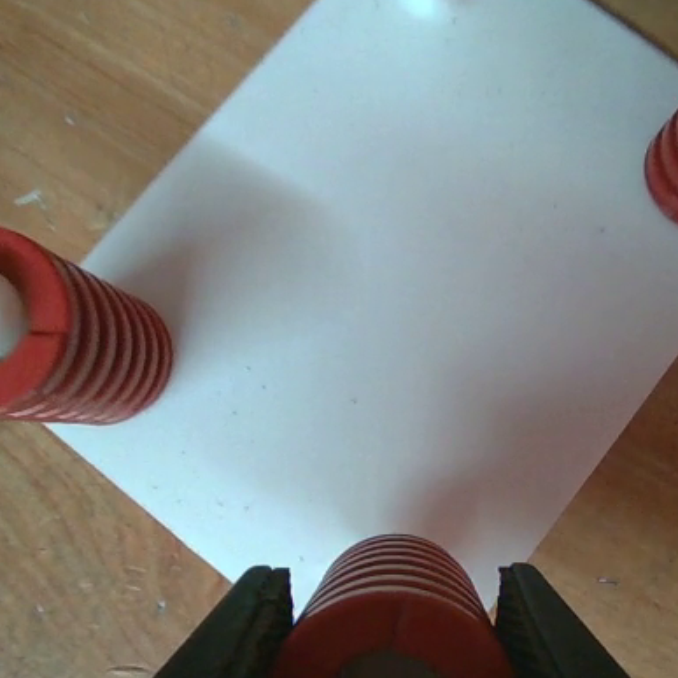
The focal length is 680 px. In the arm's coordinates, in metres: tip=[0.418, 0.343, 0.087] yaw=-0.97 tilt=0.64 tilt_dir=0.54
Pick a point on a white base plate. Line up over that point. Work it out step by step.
White base plate: pixel (414, 244)
Where the gripper would land: (396, 597)
Gap right in the picture ≈ 0.006 m
Gap up in the picture ≈ 0.070 m
Picture right, in the arm's axes = (cos(yaw), sin(yaw)) = (cos(-0.97), sin(-0.97)) = (0.565, -0.825)
Picture up, in the arm's axes = (-sin(yaw), cos(yaw)) = (0.825, 0.565)
Move = gap right · picture right + gap up · picture up = 0.006 · (0.565, -0.825) + 0.070 · (0.825, 0.565) = (0.061, 0.035) m
Goal = tip + move = (0.418, 0.343) + (0.061, 0.035) = (0.479, 0.378) m
Length of the move = √(0.061² + 0.035²) = 0.070 m
Lined up already (within 0.02 m)? 0.070 ≥ 0.02, so no
